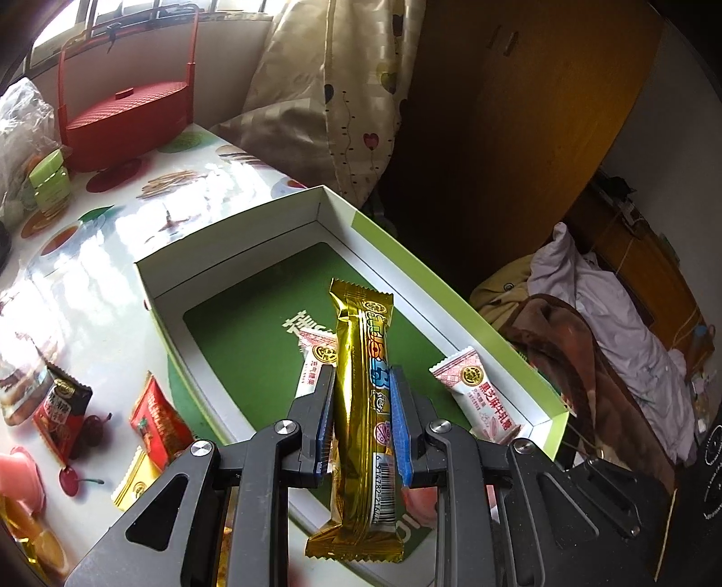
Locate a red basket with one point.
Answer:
(123, 122)

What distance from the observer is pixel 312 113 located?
0.47 metres

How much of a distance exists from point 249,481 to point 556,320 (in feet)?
2.55

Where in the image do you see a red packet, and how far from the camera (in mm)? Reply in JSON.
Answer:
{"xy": [158, 417], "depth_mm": 93}

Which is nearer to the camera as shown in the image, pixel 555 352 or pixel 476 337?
pixel 476 337

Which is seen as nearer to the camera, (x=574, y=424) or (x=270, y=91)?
(x=574, y=424)

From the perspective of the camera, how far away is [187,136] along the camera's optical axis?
0.28 meters

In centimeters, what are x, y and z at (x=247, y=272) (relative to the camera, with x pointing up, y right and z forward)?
(2.1, -7.5, 17.5)

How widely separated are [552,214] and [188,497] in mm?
899

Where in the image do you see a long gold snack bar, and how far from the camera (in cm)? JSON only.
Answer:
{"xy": [363, 406], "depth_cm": 9.8}

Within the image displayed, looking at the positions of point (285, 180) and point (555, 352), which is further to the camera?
point (555, 352)

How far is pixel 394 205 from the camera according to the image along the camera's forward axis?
0.91 metres

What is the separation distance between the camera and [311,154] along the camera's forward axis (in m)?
0.50

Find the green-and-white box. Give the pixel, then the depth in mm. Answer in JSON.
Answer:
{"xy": [252, 288], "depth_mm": 169}

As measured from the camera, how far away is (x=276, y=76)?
456 mm

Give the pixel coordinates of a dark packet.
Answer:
(59, 410)

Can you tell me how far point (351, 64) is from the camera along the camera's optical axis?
40.8 cm

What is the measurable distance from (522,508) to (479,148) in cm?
82.9

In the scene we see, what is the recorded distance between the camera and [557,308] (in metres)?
0.63

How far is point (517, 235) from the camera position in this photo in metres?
0.74

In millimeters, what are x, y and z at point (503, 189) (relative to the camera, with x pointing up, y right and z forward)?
(331, 422, 680)

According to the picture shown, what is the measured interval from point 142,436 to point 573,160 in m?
0.91
